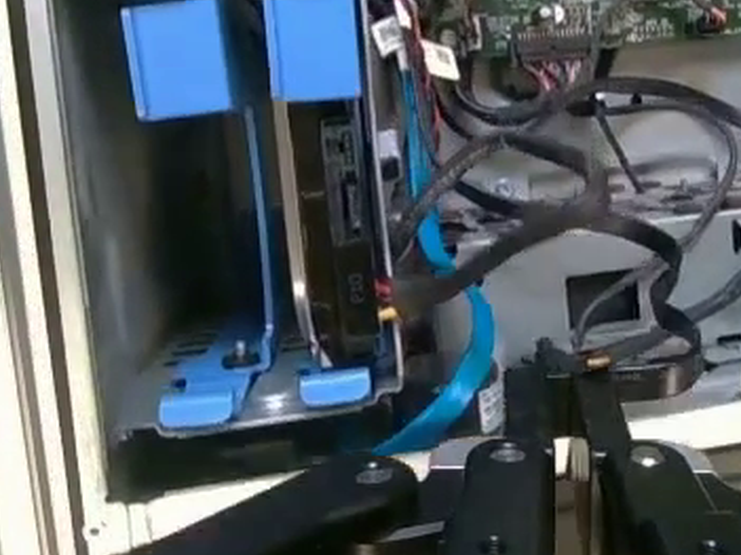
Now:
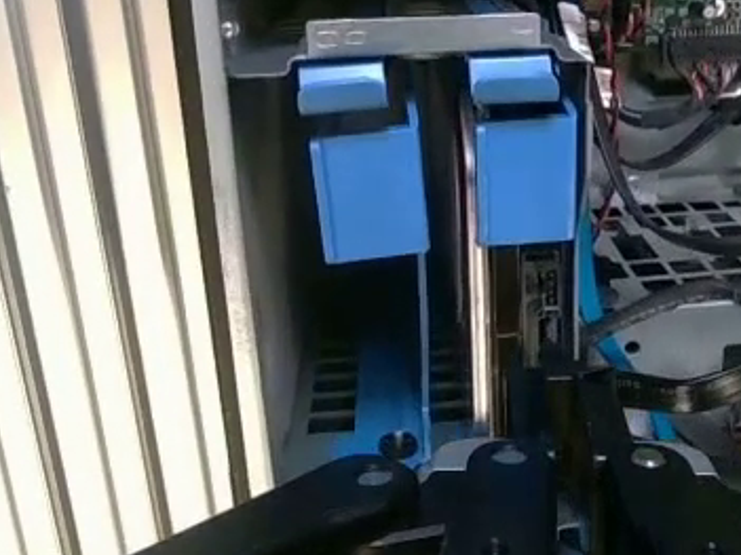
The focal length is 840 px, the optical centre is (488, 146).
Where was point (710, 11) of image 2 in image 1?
[549, 16]
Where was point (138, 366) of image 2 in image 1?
[31, 389]
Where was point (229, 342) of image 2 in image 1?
[47, 178]
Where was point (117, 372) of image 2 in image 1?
[10, 397]
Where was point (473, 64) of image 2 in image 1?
out of view
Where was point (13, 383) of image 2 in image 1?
out of view
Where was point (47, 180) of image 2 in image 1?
out of view
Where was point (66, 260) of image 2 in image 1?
out of view
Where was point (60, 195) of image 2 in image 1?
out of view
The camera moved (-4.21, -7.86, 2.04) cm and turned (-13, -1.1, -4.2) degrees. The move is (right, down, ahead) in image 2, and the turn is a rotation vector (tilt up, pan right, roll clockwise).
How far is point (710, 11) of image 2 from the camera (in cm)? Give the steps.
Match in image 1: (549, 16)
Lens distortion: small
Corrected for the turn = (549, 16) rotated by (13, 1.1, 4.2) degrees = (587, -184)
Parallax in y = -184 - 11 = -195 px
Pixels from centre = -184 - 146 = -330 px
Depth = (focal length * move down - pixels from centre * move ahead) / parallax = (840 * (-7.86) - (-330) * 2.04) / (-195) = (-6602.4 - (-673.2)) / (-195) = -5929.2 / (-195) = 30.4 cm
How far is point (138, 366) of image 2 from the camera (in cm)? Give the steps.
Match in image 1: (31, 389)
Lens distortion: small
Corrected for the turn = (31, 389) rotated by (13, 1.1, 4.2) degrees = (58, 159)
Parallax in y = 159 - 366 = -207 px
Pixels from centre = 159 - 146 = 13 px
Depth = (focal length * move down - pixels from centre * move ahead) / parallax = (840 * (-7.86) - 13 * 2.04) / (-207) = (-6602.4 - 26.52) / (-207) = -6628.92 / (-207) = 32.0 cm
